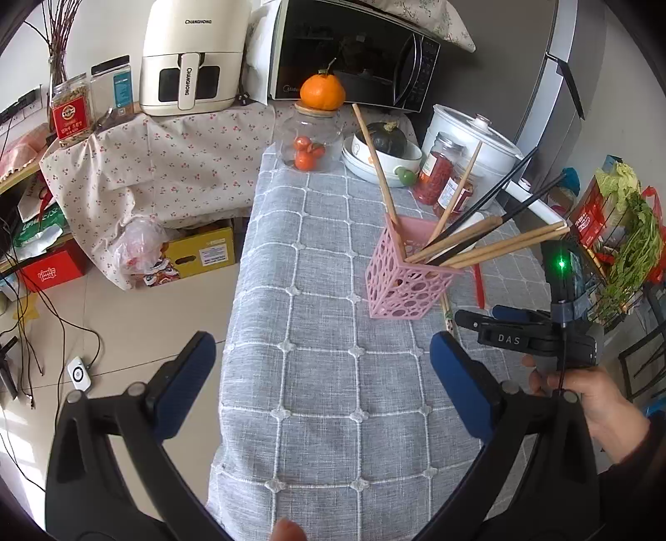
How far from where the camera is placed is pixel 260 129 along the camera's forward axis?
517mm

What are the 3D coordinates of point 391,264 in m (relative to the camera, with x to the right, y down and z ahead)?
(0.069, 0.002, 0.245)

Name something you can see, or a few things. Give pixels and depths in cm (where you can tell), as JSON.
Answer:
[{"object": "microwave", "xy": [354, 58], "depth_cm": 43.4}, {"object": "air fryer", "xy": [192, 58]}, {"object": "pink perforated utensil holder", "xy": [410, 275], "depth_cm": 22.8}]

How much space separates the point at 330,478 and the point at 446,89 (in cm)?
101.4

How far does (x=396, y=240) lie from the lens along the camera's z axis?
0.766 feet

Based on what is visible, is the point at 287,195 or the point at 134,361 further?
the point at 134,361

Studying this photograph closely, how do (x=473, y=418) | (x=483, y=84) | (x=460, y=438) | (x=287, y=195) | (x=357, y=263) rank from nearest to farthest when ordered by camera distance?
(x=473, y=418) < (x=460, y=438) < (x=357, y=263) < (x=287, y=195) < (x=483, y=84)

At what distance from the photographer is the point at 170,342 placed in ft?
1.660

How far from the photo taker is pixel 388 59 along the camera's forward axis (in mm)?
459

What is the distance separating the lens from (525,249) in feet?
1.478

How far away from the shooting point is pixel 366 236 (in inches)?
14.83

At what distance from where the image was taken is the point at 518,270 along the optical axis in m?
0.398

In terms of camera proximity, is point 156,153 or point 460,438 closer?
point 460,438

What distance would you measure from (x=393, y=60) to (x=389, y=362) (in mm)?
646

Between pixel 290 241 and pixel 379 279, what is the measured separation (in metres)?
0.133

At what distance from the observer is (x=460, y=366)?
3.12 inches

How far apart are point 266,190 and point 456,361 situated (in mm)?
419

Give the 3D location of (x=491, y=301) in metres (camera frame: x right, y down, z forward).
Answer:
(0.267, 0.063, 0.335)
